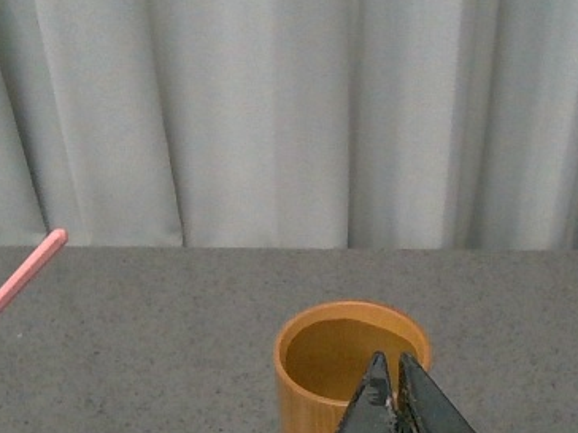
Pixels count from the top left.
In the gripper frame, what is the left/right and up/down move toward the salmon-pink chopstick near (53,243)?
134 millimetres left, 84 millimetres down
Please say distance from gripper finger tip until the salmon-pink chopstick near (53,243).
235 millimetres
